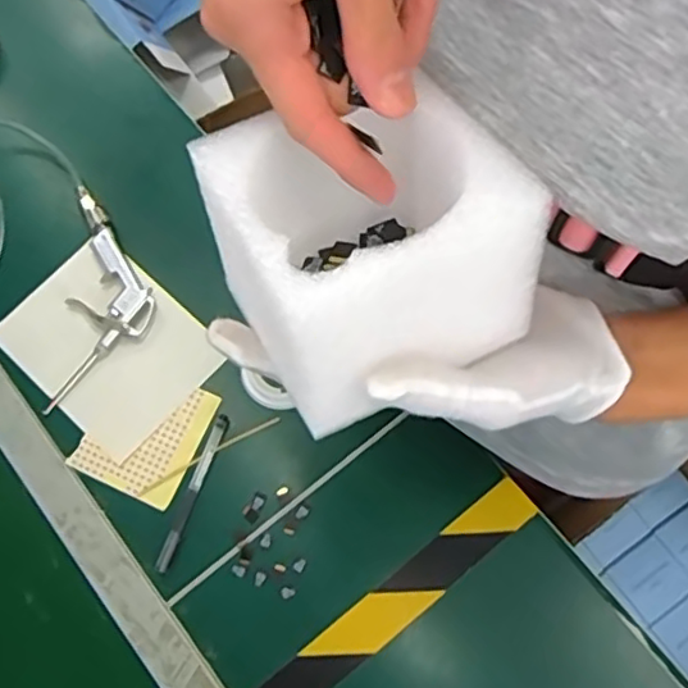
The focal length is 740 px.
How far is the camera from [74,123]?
0.794 m

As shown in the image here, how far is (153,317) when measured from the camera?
27.21 inches

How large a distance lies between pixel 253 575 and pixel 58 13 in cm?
64.4

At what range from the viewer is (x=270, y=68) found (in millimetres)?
252

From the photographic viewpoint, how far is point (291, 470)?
0.657 meters

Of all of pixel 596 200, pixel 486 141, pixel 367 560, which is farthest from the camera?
pixel 367 560

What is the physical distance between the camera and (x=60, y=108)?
31.34 inches

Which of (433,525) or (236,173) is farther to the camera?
(433,525)

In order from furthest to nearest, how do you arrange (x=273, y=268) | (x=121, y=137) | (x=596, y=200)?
(x=121, y=137)
(x=596, y=200)
(x=273, y=268)

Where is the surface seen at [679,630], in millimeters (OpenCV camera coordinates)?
(538, 462, 1206)

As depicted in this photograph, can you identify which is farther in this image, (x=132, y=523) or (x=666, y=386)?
(x=132, y=523)

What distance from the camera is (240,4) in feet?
0.788

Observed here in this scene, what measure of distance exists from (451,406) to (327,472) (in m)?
0.391

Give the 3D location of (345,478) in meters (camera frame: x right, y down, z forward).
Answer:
(0.001, 0.120, 0.655)

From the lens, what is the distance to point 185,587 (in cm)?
62.2

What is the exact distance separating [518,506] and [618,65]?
43.6 cm

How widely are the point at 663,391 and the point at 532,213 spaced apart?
0.127m

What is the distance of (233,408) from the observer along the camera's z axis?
0.671 m

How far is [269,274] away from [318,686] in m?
0.474

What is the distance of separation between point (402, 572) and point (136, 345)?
0.319 metres

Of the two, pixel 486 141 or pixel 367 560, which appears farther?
pixel 367 560

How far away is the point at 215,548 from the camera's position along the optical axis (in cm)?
63.3

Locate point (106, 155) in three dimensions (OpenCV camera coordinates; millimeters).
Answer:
(-254, -201, 779)
